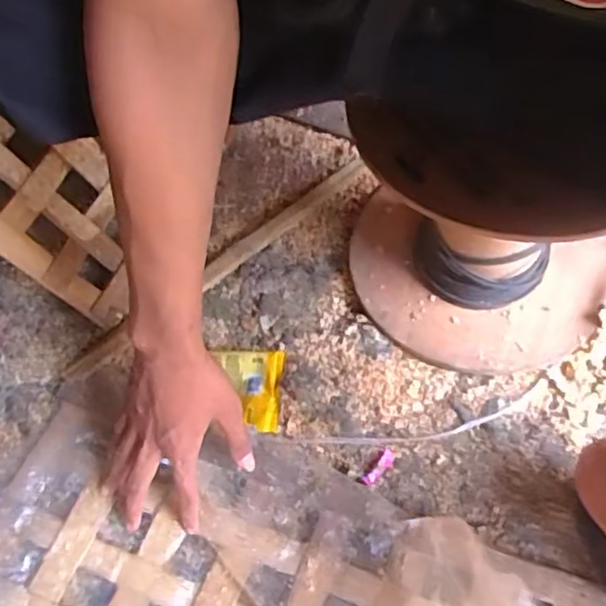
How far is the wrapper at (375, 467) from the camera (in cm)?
61.6
